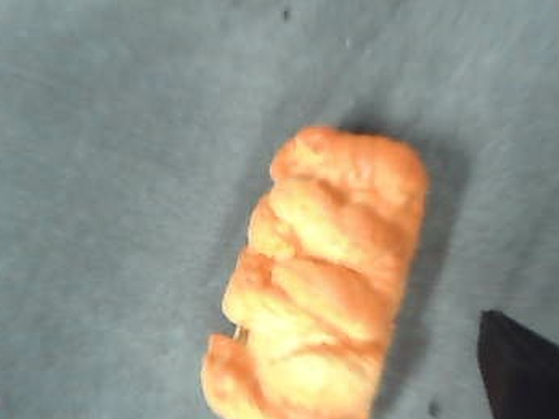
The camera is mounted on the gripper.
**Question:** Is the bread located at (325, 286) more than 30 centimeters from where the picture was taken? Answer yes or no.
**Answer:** no

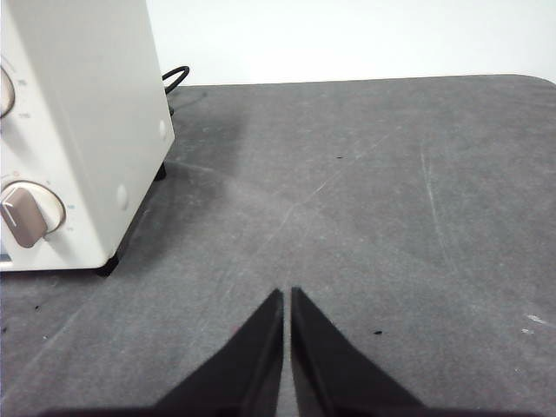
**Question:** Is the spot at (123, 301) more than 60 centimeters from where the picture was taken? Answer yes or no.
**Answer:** no

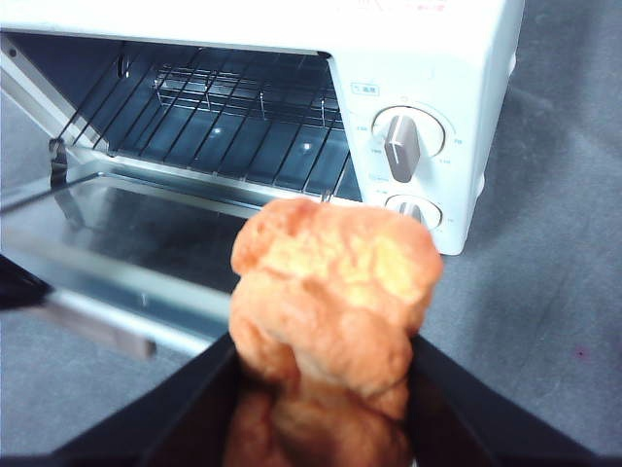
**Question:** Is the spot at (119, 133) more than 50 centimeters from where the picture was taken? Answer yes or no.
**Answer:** no

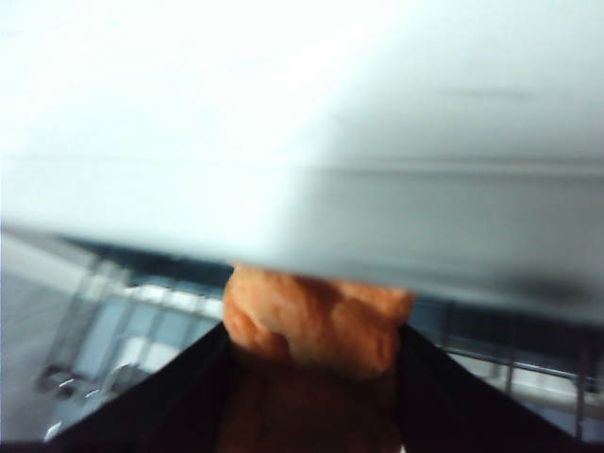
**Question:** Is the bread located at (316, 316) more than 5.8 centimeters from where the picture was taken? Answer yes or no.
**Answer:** yes

